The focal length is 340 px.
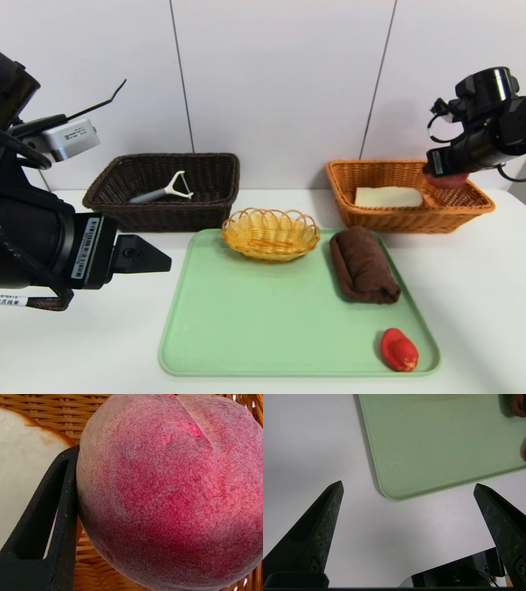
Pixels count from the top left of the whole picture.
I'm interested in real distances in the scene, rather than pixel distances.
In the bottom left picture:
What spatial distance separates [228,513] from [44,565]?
0.155ft

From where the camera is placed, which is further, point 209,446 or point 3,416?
point 3,416

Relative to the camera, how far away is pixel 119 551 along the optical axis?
0.314ft

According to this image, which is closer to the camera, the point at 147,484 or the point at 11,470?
the point at 147,484

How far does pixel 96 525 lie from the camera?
3.86 inches

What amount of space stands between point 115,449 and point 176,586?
4.3 cm

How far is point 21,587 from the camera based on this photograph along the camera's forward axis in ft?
0.244

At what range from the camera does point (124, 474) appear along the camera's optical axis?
0.090 m

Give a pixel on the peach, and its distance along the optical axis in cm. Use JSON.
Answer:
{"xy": [180, 491], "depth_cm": 8.5}

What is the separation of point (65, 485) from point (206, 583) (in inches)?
1.97

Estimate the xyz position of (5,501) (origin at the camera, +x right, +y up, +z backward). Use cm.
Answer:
(-7.3, -0.5, -19.8)

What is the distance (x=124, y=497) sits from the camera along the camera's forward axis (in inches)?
3.52

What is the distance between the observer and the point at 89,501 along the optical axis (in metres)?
0.098

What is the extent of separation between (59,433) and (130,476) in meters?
0.146

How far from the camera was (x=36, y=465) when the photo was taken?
0.668 ft

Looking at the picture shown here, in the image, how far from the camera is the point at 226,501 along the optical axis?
86 mm

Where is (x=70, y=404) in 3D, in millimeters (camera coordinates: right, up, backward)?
(-43, 63, -236)
